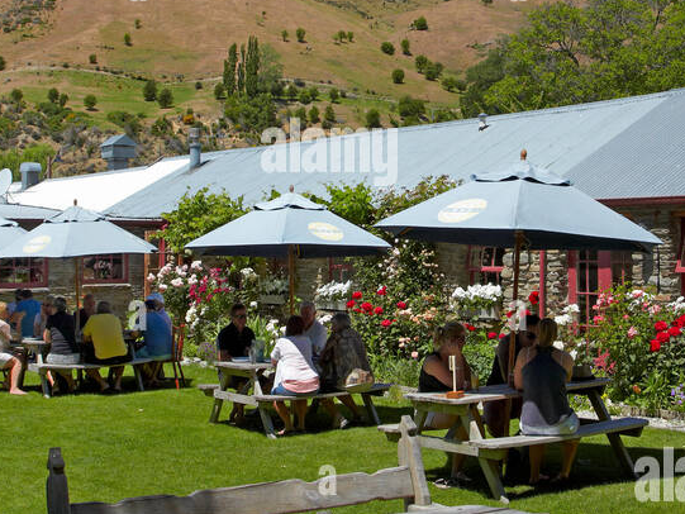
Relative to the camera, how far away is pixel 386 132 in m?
23.8

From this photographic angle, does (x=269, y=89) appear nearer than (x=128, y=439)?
No

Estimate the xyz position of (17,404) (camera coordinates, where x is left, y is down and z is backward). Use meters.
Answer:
(4.58, 2.06, -13.61)

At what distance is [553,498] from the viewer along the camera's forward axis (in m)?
8.31

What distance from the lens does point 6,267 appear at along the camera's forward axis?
2584cm

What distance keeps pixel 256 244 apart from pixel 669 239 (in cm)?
644

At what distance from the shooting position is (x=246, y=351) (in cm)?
1318

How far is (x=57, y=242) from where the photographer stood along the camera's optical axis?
15.5 m

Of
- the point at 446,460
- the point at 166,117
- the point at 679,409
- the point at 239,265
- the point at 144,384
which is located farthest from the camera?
the point at 166,117

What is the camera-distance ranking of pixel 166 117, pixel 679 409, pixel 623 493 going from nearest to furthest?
pixel 623 493, pixel 679 409, pixel 166 117

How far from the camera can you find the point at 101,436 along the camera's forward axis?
435 inches

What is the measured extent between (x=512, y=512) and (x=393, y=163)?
16407 mm

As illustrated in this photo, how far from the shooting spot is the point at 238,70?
7552 cm

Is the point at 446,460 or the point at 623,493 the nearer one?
the point at 623,493

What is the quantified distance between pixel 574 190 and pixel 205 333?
11.4 metres

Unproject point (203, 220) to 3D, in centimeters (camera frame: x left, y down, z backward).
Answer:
(297, -78, -2046)

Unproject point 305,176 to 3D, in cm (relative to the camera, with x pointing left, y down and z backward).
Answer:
(89, -194, -2295)

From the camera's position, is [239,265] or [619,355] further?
[239,265]

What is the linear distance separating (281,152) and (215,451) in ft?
51.8

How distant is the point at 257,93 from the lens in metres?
67.6

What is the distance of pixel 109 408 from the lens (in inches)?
519

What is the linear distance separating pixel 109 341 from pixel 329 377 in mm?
4312

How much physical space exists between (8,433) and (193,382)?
15.6 ft
